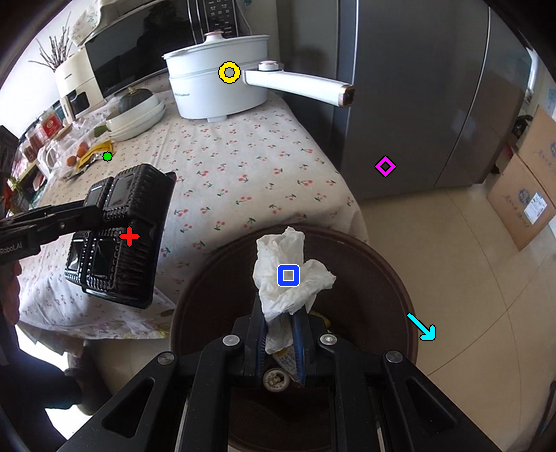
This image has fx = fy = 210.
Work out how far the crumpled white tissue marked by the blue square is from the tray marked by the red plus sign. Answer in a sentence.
From the crumpled white tissue marked by the blue square to the tray marked by the red plus sign it is 0.109m.

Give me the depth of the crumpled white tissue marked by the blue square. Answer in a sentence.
The photo places the crumpled white tissue marked by the blue square at a depth of 0.111m.

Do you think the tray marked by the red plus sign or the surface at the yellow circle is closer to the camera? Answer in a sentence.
Looking at the tray marked by the red plus sign and the surface at the yellow circle, what sits nearer the lens is the tray marked by the red plus sign.

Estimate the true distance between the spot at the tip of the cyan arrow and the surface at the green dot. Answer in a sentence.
distance from the spot at the tip of the cyan arrow to the surface at the green dot is roughly 0.926m

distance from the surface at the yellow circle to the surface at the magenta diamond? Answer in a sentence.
The vector from the surface at the yellow circle to the surface at the magenta diamond has a length of 0.424m.

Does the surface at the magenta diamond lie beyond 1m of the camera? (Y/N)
N

